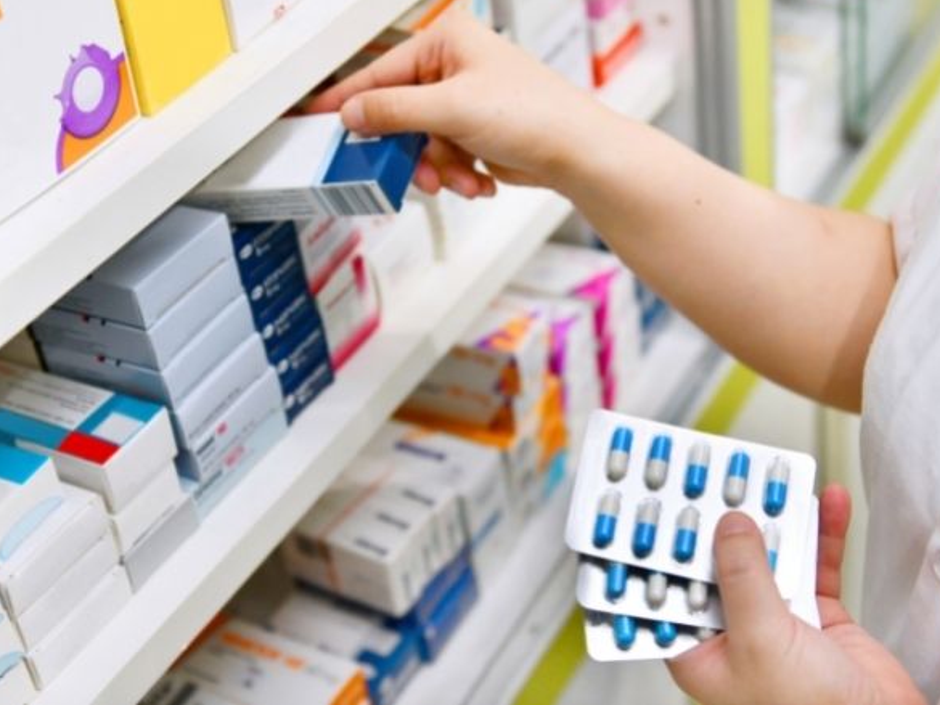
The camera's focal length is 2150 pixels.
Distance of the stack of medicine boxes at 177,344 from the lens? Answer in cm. 98.5 centimetres, roughly.
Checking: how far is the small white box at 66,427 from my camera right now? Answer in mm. Its depth is about 964 millimetres.
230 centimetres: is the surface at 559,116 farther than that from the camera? No
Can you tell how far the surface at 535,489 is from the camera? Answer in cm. The camera is 132.9 centimetres from the surface at 535,489.
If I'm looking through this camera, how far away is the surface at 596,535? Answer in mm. Roughly 938 millimetres.
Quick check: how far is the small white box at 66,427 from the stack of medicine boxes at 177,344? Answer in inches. 2.5 inches or so.
